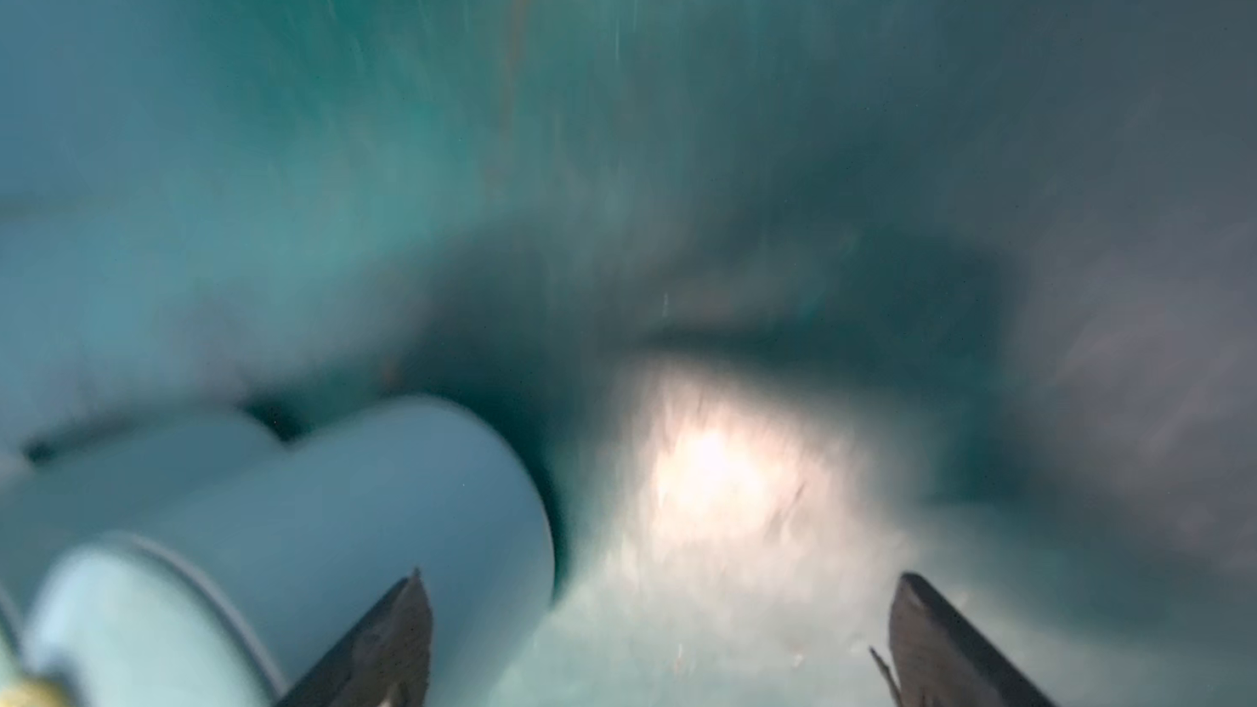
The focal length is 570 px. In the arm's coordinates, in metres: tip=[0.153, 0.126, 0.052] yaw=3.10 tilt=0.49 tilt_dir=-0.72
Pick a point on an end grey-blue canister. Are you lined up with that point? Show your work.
End grey-blue canister: at (365, 504)
Spot straight below the gripper: (728, 480)
Offset right in the picture ≈ -0.071 m
Offset up in the picture ≈ 0.002 m
Picture right, in the arm's axes = (cos(yaw), sin(yaw)) = (cos(3.10), sin(3.10)) = (-0.999, 0.042)
Picture up, in the arm's axes = (-sin(yaw), cos(yaw)) = (-0.042, -0.999)
Move = offset right × picture right + offset up × picture up = -0.071 × (-0.999, 0.042) + 0.002 × (-0.042, -0.999) = (0.071, -0.005) m
Target = tip + move = (0.153, 0.126) + (0.071, -0.005) = (0.224, 0.121) m
Length of the move = √(0.071² + (-0.005)²) = 0.071 m
Lined up (within 0.02 m)? 0.071 ≥ 0.02, so no
